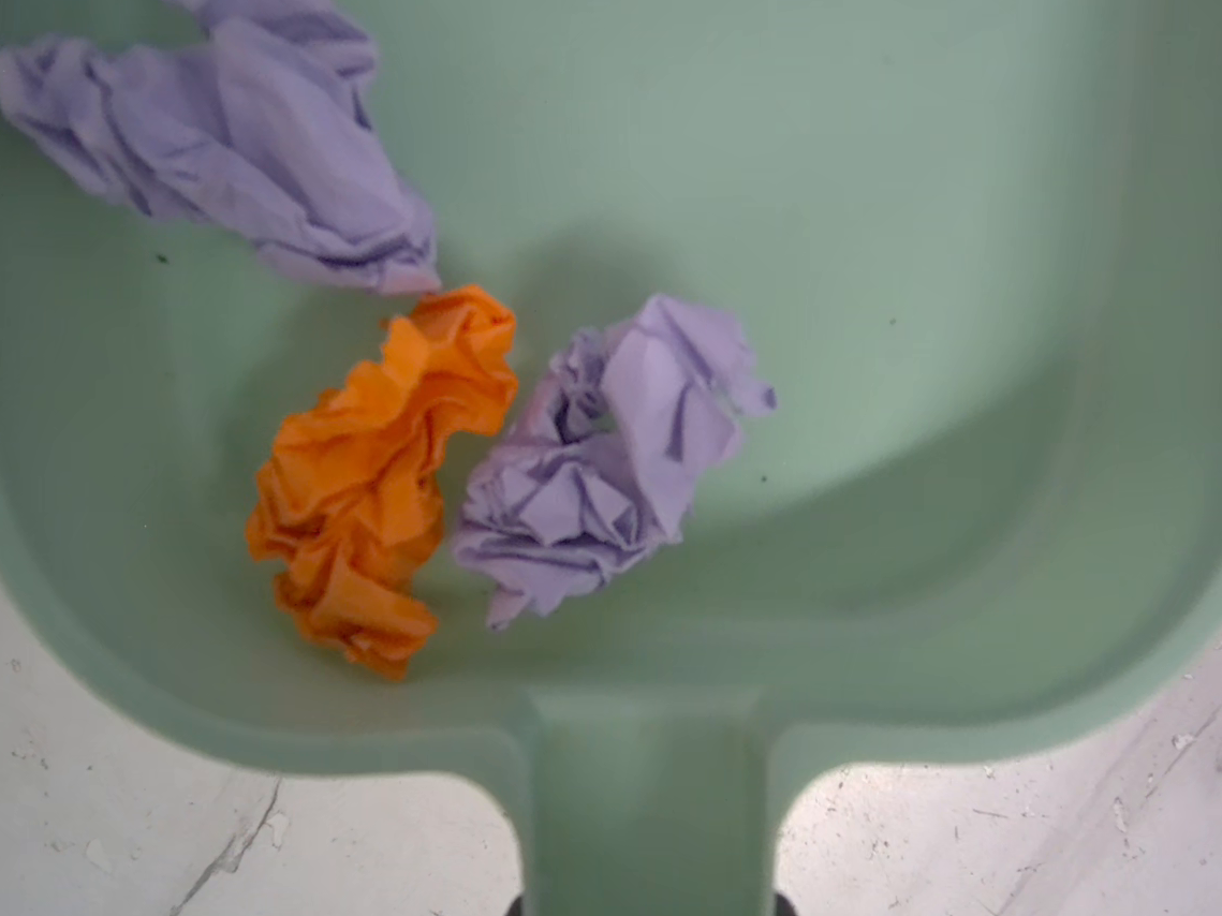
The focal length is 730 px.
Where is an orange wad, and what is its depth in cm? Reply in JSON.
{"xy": [379, 474], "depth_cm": 8.8}
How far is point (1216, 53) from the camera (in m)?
0.082
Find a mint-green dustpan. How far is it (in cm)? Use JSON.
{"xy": [869, 227], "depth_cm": 9.7}
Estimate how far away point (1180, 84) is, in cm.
8.6
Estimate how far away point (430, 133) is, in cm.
9.2
